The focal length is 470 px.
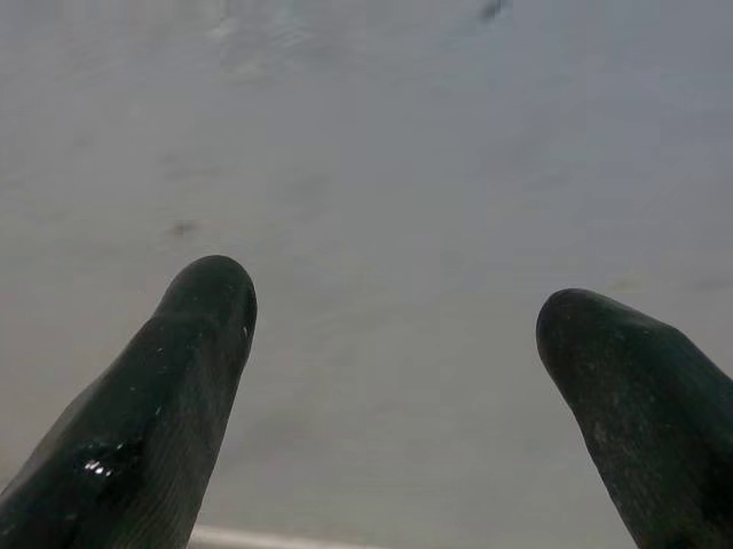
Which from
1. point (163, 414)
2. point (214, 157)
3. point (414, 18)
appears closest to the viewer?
point (163, 414)

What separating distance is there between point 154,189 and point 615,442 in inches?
12.93

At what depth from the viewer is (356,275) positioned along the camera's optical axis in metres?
0.363

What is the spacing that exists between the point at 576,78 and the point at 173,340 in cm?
26.7

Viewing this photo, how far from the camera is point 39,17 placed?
26.1cm

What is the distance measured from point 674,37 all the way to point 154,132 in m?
0.305

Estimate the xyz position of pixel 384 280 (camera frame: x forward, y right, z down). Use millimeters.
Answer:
(365, 9, 5)

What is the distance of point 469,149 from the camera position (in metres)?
0.292

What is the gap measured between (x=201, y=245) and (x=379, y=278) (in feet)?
0.454

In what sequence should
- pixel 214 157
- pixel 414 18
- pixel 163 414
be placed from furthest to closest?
1. pixel 214 157
2. pixel 414 18
3. pixel 163 414

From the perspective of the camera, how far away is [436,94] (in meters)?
0.271

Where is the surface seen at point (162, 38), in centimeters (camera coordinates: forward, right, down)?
(26.3, -12.0, -13.4)

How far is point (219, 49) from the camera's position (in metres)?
0.265

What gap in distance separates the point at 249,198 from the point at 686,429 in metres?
0.303

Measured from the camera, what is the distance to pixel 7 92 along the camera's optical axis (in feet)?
0.947

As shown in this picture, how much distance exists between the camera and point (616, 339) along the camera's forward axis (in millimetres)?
78

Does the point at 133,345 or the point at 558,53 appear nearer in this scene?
the point at 133,345

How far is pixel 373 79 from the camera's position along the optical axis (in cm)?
26.9

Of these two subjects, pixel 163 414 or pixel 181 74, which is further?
pixel 181 74

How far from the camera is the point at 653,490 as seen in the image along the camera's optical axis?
6.7 centimetres

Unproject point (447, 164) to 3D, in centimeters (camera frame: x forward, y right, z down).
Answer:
(29.9, 4.8, -7.0)

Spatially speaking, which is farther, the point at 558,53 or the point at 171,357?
the point at 558,53

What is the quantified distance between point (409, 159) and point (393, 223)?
0.051 m
